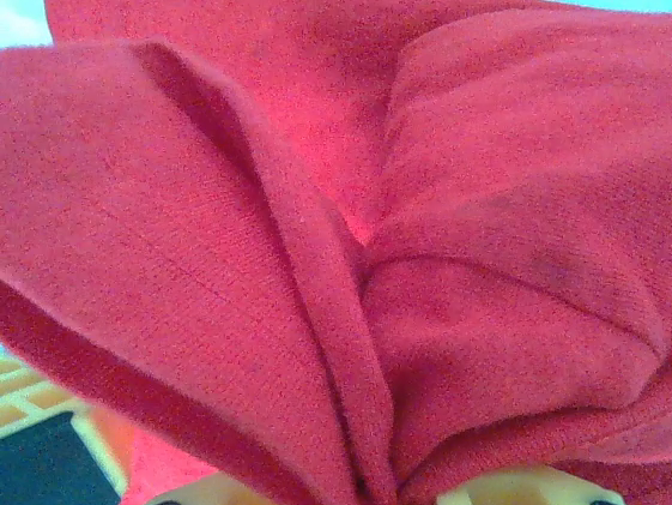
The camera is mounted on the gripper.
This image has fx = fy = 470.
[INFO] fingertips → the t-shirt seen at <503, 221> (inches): 2.0
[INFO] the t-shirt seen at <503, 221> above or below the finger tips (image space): above
